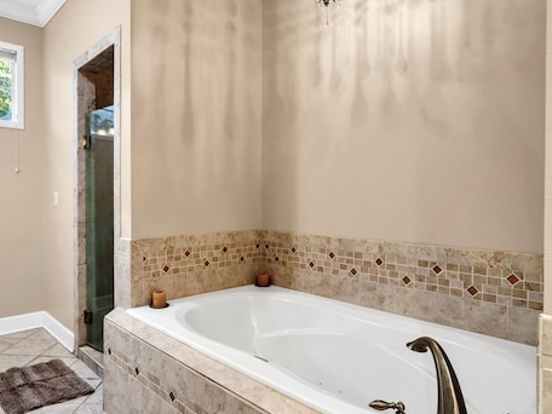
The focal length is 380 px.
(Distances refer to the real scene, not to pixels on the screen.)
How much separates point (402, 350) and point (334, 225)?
2.55ft

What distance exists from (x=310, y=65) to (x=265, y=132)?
1.82 ft

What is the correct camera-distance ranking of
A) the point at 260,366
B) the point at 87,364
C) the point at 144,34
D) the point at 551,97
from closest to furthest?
the point at 551,97 < the point at 260,366 < the point at 144,34 < the point at 87,364

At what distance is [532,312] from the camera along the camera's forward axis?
1.66 m

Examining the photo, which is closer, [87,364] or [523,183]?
[523,183]

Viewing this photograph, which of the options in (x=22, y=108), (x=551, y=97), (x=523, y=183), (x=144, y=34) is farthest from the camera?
(x=22, y=108)

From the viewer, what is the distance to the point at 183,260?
2.30 m

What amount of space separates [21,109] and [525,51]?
361 centimetres

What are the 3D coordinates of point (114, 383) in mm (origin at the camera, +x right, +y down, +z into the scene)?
(-852, 923, 1940)

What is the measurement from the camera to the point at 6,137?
10.1 ft

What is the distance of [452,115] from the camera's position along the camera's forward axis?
1.85m

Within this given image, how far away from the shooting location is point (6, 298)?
310cm

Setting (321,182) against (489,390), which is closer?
(489,390)

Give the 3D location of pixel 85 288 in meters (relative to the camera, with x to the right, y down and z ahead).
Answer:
(-1.40, 0.60, 2.67)

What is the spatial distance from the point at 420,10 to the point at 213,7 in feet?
4.19

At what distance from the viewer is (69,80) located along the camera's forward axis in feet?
9.04

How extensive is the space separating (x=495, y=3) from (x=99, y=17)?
7.24 feet

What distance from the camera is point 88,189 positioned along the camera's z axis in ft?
8.79

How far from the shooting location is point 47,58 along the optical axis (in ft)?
10.3

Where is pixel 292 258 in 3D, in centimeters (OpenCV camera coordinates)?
(10, 34, 256)

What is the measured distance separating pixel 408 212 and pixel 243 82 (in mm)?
1417

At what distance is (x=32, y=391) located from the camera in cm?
220

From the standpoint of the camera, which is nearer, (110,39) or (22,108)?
(110,39)
